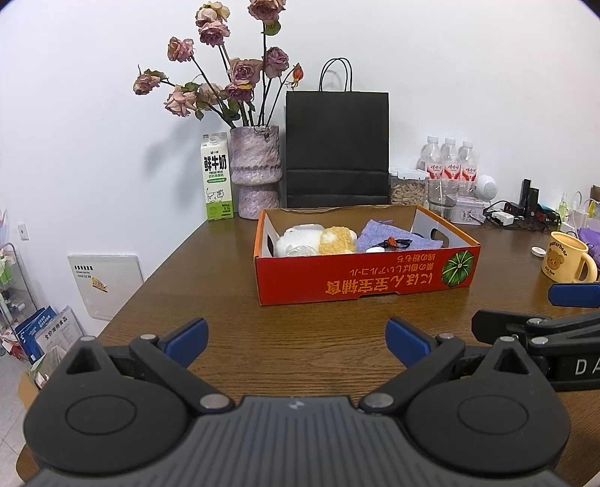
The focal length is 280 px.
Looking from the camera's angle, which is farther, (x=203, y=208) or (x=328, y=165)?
(x=203, y=208)

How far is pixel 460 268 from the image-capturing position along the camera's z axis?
36.7 cm

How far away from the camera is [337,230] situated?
414mm

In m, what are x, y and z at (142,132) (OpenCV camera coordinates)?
(-0.505, -0.385, 0.749)

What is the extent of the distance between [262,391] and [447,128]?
83.7 centimetres

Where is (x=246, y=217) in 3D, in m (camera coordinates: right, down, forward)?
(-0.137, -0.088, 0.737)

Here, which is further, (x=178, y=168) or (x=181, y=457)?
(x=178, y=168)

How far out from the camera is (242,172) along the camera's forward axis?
67.3 centimetres

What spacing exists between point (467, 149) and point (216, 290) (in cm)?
78.5

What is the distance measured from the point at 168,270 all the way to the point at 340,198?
0.44 meters

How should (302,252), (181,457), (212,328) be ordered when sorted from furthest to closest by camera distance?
1. (302,252)
2. (212,328)
3. (181,457)

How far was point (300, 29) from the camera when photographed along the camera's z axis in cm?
61.2

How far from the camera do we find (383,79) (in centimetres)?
66.1

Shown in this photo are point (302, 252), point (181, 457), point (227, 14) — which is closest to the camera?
point (181, 457)

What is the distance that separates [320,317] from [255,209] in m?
0.44

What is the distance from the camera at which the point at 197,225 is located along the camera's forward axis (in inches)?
34.18

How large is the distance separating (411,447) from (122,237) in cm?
109.9

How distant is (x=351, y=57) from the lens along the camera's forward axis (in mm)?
640

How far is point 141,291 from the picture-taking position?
408mm

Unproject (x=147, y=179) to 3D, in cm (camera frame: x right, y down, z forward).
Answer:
(-49.8, -23.6, 81.2)

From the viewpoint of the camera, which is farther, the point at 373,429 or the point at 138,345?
the point at 138,345

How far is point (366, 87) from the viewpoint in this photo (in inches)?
26.62

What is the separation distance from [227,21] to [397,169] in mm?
671
